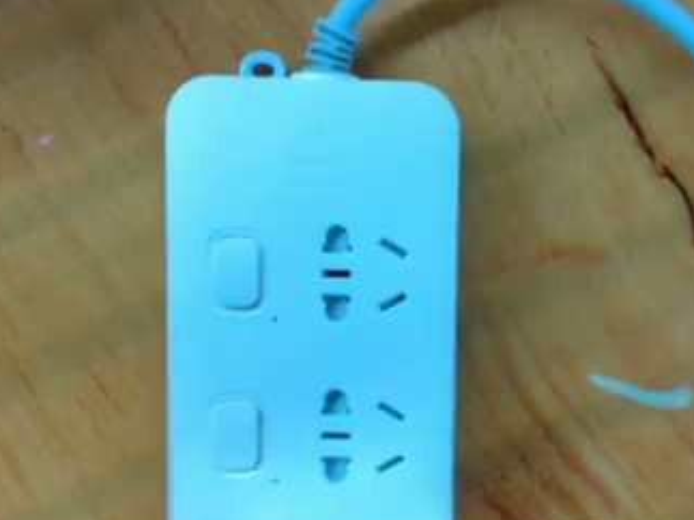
Prompt: Seen from the camera, which is farther off, the point at (157,475) or the point at (364,237)? Tell me briefly.
Response: The point at (157,475), by depth.

